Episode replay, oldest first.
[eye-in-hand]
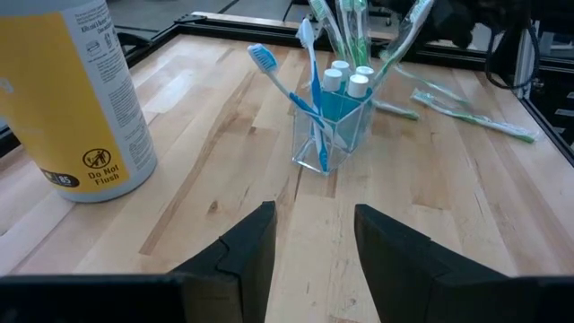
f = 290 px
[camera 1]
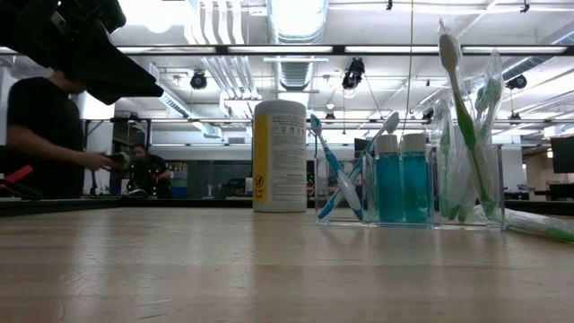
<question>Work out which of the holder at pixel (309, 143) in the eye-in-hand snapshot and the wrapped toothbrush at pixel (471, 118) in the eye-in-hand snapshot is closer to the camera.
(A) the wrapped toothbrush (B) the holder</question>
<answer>B</answer>
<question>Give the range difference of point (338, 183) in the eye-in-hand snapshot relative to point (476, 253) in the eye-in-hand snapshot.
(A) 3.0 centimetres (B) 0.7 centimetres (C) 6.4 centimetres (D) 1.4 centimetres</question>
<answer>C</answer>
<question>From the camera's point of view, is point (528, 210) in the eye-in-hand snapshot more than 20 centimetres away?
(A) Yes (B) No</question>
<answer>A</answer>
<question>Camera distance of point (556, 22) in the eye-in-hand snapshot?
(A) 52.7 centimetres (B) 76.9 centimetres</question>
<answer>A</answer>
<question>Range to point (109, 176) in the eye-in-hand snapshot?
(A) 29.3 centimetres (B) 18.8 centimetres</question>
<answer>A</answer>
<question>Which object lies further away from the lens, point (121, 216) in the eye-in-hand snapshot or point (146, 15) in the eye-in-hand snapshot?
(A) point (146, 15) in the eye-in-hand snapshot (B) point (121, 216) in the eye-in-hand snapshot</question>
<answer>A</answer>
